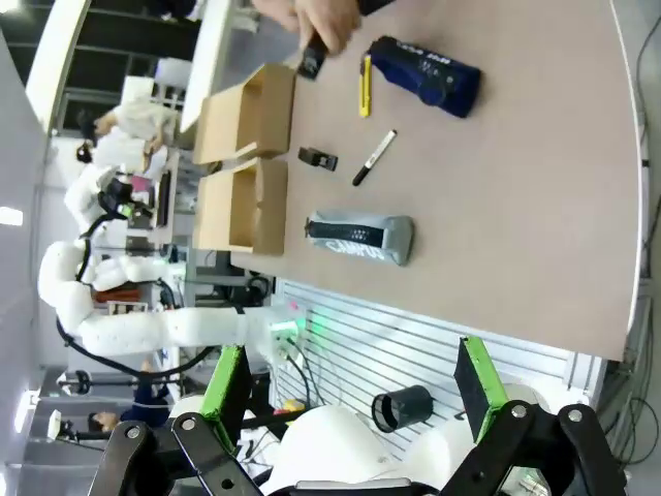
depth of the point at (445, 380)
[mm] approx. 685 mm
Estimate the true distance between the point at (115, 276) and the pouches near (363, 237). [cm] approx. 226.3 cm
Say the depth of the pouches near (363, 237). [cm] approx. 57.2 cm
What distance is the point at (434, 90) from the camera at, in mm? approx. 461 mm
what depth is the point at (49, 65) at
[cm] approx. 438.9 cm
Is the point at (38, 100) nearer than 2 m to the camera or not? no
